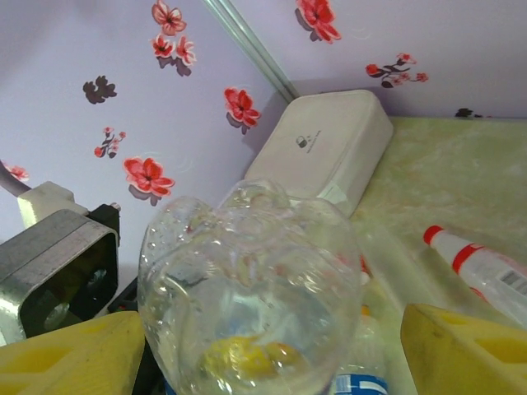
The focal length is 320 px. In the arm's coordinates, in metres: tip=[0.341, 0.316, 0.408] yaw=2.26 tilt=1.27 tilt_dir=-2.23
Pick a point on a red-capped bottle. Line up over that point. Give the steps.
Red-capped bottle: pixel (478, 263)
Spot straight below the gripper: below the picture
Offset right in the picture ~ 0.064 m
Offset up in the picture ~ 0.165 m
Picture right, in the arm's axes = (cos(yaw), sin(yaw)) = (cos(2.26), sin(2.26)) = (-0.636, 0.772)
Picture up, in the arm's axes = (-sin(yaw), cos(yaw)) = (-0.772, -0.636)
Move = offset right * picture right + offset up * picture up = 0.064 * (-0.636, 0.772) + 0.165 * (-0.772, -0.636) = (-0.168, -0.056) m
Goal = tip + move = (0.341, 0.316) + (-0.168, -0.056) = (0.173, 0.260) m
Length of the move = sqrt((-0.168)**2 + (-0.056)**2) = 0.177 m
Lined up before moving (within 0.02 m)? 0.177 >= 0.02, so no
